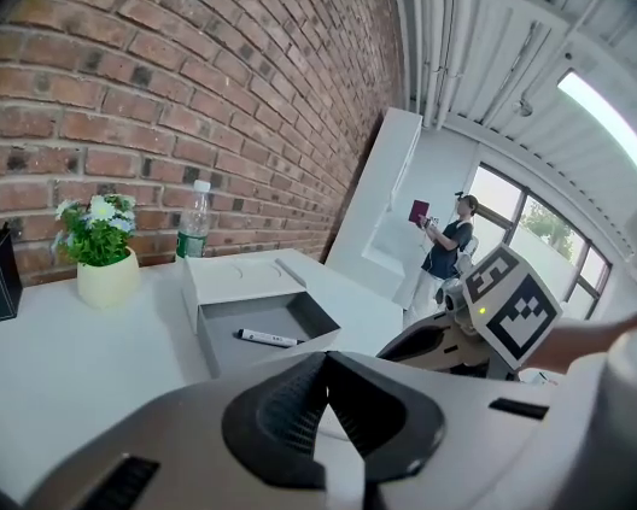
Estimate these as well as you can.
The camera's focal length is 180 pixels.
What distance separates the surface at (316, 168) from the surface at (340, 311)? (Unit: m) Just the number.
0.689
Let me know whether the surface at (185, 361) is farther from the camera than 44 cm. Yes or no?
No.
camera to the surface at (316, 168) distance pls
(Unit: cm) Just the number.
85.1
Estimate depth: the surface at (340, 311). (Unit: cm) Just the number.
51.4
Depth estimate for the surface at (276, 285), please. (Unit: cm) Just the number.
38.1
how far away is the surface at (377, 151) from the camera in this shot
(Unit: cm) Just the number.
120.0
